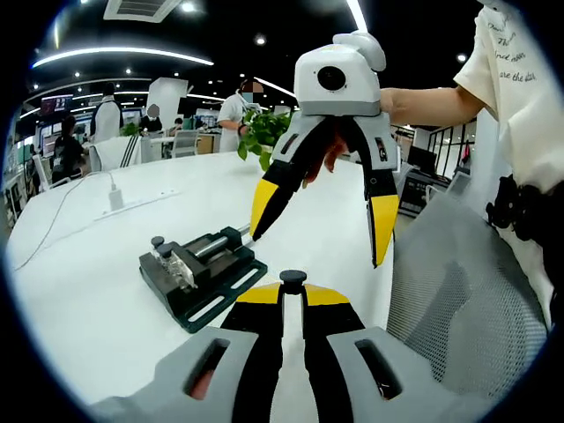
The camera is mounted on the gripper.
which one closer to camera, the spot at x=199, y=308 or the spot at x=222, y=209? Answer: spot at x=199, y=308
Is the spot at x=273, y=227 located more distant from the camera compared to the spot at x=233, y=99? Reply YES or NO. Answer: NO
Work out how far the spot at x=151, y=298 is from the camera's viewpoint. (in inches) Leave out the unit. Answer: 6.4
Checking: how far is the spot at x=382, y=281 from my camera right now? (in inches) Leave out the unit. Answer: 10.1
